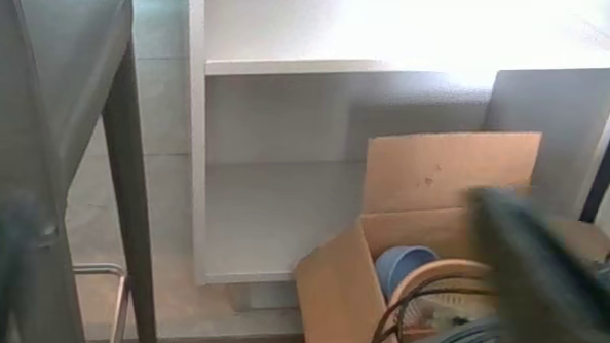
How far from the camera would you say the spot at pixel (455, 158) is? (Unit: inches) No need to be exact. It's about 36 in away.
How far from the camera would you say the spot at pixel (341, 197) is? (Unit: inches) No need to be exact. It's about 45 in away.
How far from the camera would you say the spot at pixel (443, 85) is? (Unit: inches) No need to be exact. It's about 47 in away.
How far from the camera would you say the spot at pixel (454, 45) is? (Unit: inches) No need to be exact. It's about 34 in away.
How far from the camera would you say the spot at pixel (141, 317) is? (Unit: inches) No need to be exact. It's about 35 in away.
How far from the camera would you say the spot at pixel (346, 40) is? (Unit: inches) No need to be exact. It's about 34 in away.
